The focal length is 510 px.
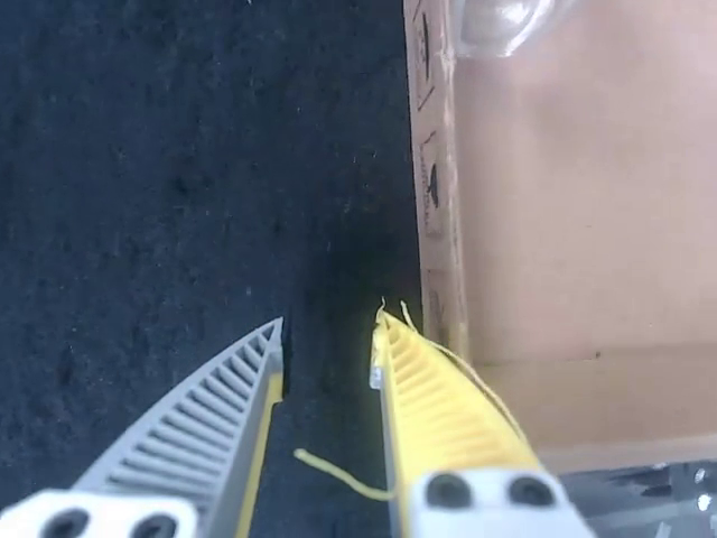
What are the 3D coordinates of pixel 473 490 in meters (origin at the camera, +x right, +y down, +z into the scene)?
(0.020, 0.035, 0.079)

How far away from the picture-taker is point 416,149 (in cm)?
15.0

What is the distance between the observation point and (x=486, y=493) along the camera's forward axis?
79 millimetres

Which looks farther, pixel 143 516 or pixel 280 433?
pixel 280 433

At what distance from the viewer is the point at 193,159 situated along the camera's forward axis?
0.15 meters

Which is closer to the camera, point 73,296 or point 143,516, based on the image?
point 143,516

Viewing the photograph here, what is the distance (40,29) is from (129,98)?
34 mm

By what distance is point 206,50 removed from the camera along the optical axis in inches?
6.01

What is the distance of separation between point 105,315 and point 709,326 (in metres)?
0.19

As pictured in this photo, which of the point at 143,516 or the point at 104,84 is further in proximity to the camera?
the point at 104,84

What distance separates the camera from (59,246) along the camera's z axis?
6.13 inches

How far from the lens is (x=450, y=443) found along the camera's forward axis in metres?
0.09

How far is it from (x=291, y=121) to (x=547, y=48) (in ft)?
0.26

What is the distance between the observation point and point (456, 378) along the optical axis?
0.348ft

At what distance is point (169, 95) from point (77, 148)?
0.105 feet

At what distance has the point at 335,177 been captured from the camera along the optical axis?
0.15m

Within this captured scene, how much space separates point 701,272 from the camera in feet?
0.52

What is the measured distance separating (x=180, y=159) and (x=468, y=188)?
0.09 m

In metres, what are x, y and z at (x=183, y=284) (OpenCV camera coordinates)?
(-0.050, 0.007, 0.156)

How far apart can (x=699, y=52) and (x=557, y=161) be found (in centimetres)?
5.5

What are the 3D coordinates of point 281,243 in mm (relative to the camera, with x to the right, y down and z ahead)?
(-20, -6, 156)
